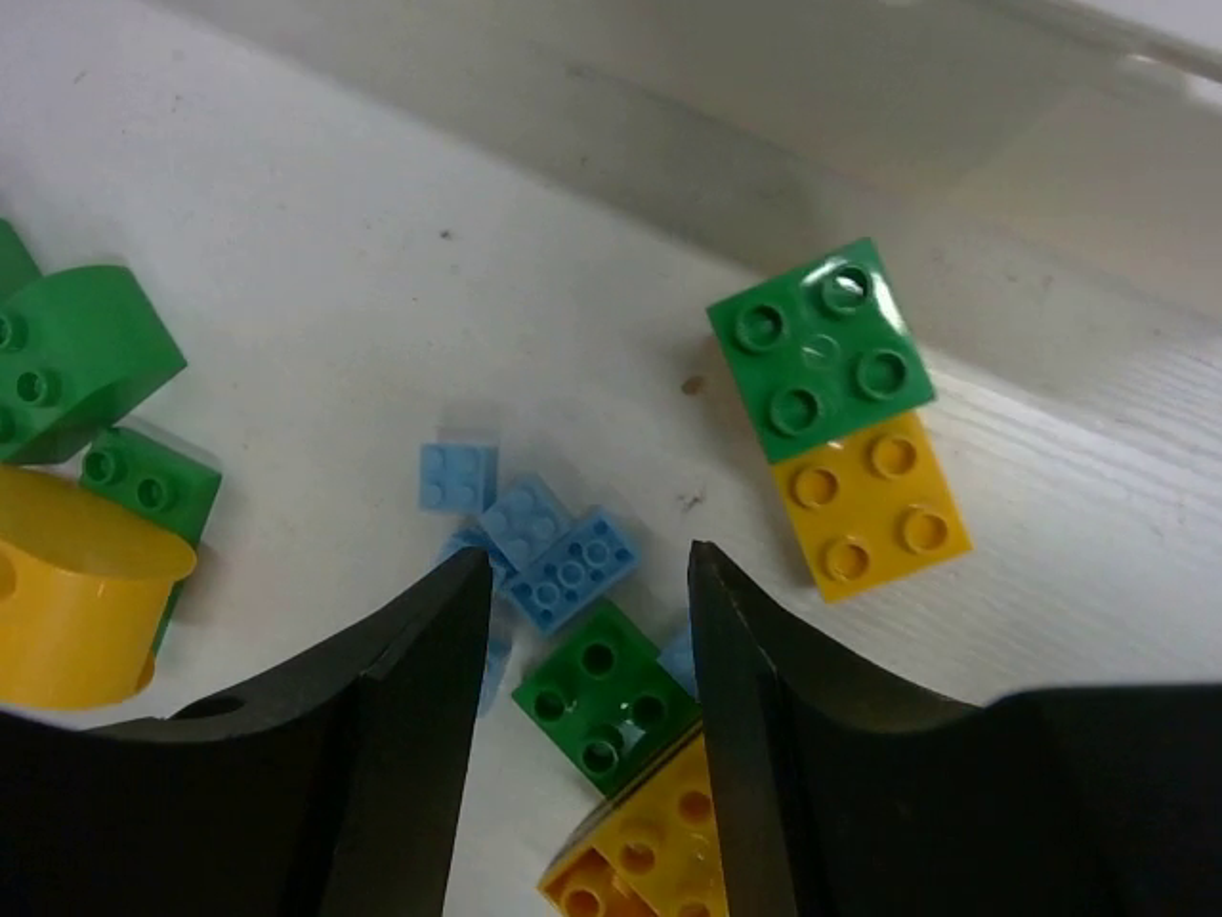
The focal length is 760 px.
[request] Judging by the image, how wide do you think the green brick seen at (x=816, y=344) is? Say it as you would aloud.
[reply] three centimetres
[request] Checking: how far is the small blue brick seen at (x=596, y=554) from the green brick seen at (x=816, y=344)? Say it as you would aloud.
[reply] seven centimetres
[request] From the camera, how far is the green brick seen at (x=816, y=344)? Say it as you would aloud.
[reply] thirteen centimetres
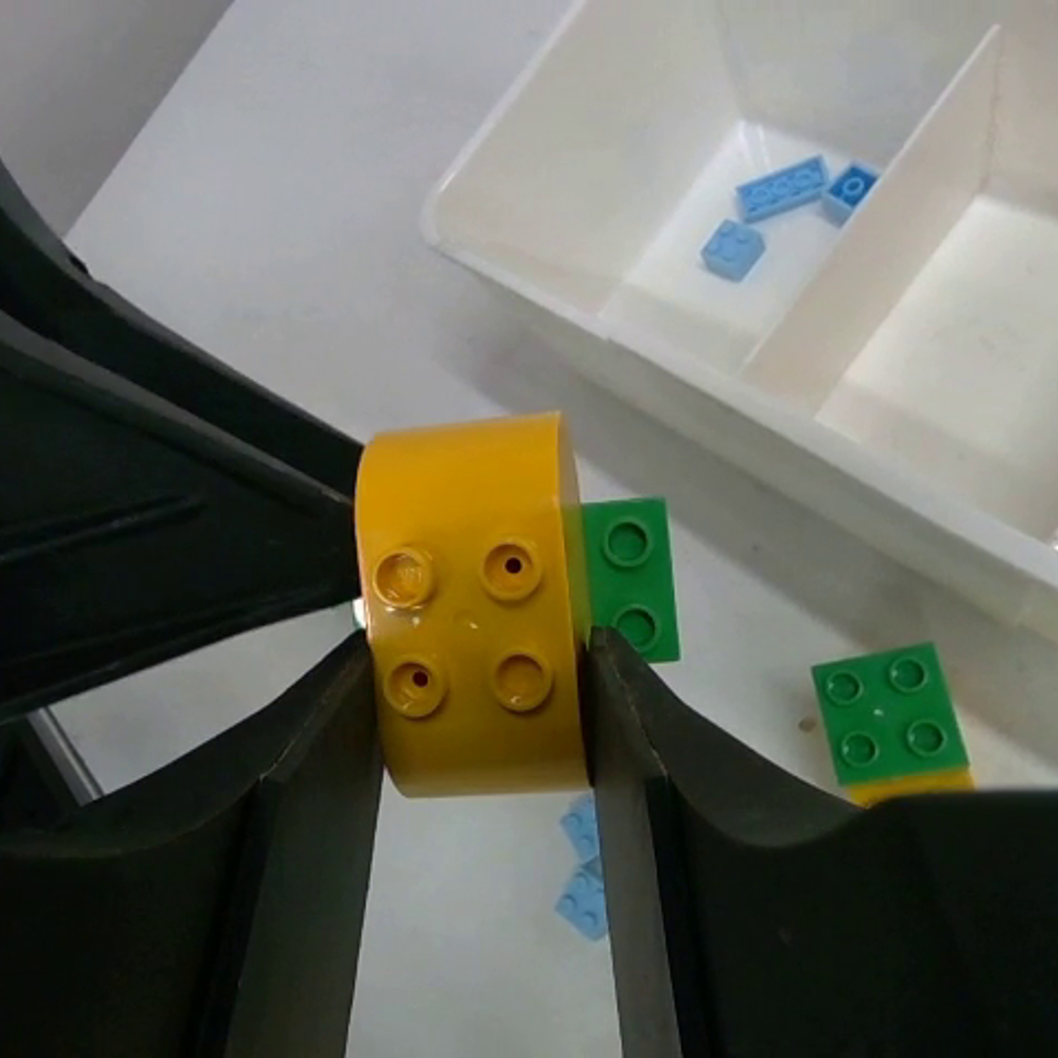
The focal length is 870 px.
[request] Checking: how far is the small blue brick seen at (x=796, y=186) from the white tray seen at (x=973, y=373)? Say it as you would aloud.
[reply] ten centimetres
[request] From the camera, how far is the green brick seen at (x=884, y=704)? Say it as you would aloud.
[reply] twenty-two centimetres
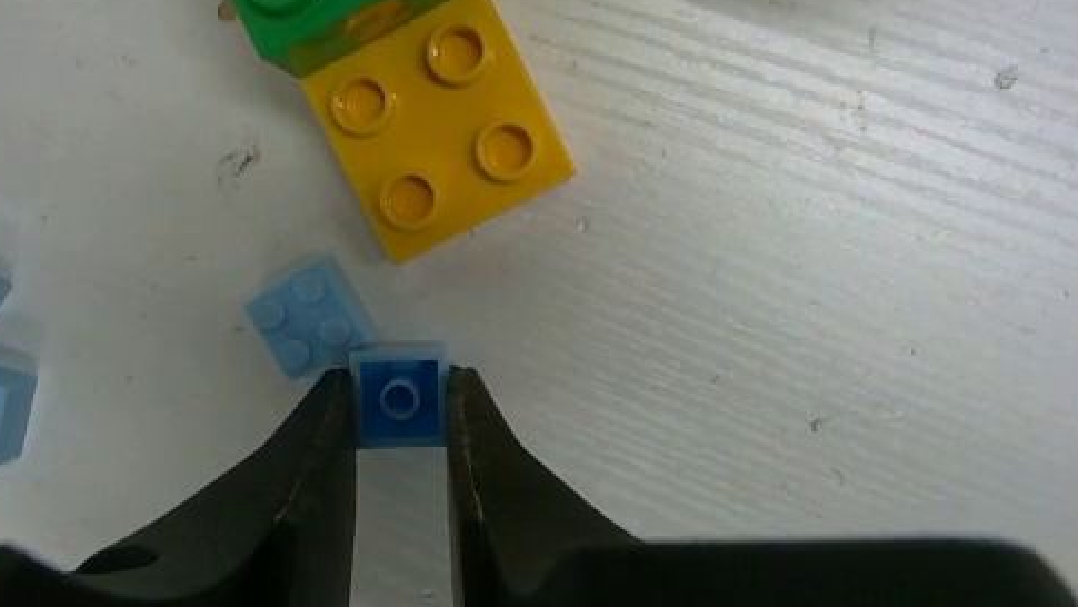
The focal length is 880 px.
[request] From the camera, how far is the yellow brick? Say it as you would aloud.
[reply] thirteen centimetres
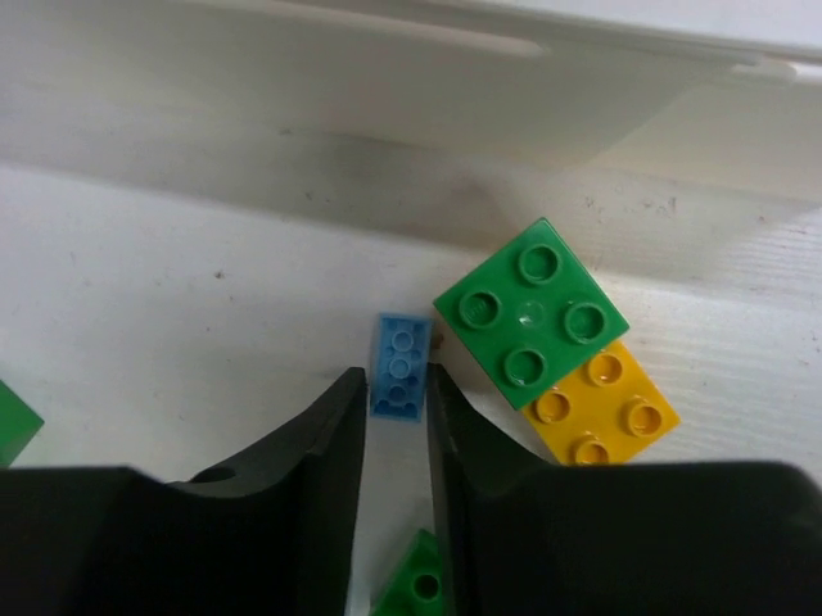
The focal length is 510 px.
[request] From the camera, how far is the small blue brick seen at (x=398, y=384)? Say it as you would aloud.
[reply] fifteen centimetres
